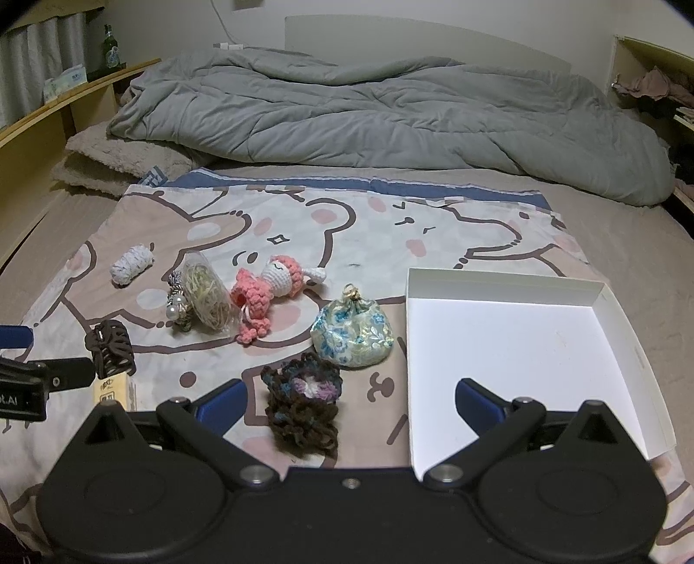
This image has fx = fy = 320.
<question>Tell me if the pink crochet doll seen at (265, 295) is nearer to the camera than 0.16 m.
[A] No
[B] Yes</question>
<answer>A</answer>
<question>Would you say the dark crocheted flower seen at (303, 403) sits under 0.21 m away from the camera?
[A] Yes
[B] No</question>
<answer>B</answer>
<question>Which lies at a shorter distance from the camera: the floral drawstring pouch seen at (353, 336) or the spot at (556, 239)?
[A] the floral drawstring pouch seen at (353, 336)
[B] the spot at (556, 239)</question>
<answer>A</answer>
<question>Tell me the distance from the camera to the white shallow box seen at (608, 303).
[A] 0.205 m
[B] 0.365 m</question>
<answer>B</answer>
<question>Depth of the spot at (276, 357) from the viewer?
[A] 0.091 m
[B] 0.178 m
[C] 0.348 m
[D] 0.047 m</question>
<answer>C</answer>
